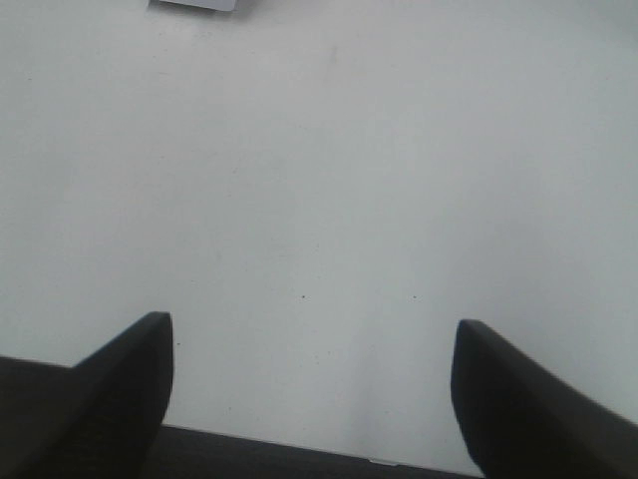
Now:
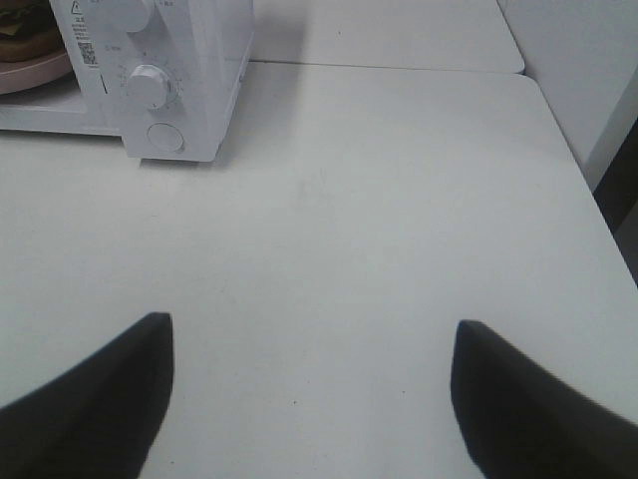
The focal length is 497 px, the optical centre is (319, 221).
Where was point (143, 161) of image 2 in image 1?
[152, 1]
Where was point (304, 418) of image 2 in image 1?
[309, 316]
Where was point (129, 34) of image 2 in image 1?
out of view
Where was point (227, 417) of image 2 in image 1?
[233, 306]
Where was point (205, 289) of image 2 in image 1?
[217, 169]
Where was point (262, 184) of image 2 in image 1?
[287, 46]
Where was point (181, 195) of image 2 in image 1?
[195, 50]
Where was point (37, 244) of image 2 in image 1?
[36, 94]
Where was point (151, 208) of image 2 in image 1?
[160, 63]
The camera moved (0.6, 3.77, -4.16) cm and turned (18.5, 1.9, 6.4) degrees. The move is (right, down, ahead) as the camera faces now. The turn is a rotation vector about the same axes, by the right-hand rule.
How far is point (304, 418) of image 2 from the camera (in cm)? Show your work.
In image 1: (309, 316)
Lens distortion: small
With the camera's turn undone = (309, 316) rotated by (-18.5, -1.9, -6.4) degrees = (312, 502)
Parallax in y = 502 - 418 = 84 px
Pixels from centre = 502 - 221 = 281 px
Depth = (focal length · move down - pixels from centre · move ahead) / parallax = (497 · 3.77 - 281 · (-4.16)) / 84 = (1873.69 - (-1168.96)) / 84 = 3042.65 / 84 = 36.2 cm
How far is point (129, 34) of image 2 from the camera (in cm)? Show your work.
In image 1: out of view, so can't triangulate
Depth ≈ 43.0 cm
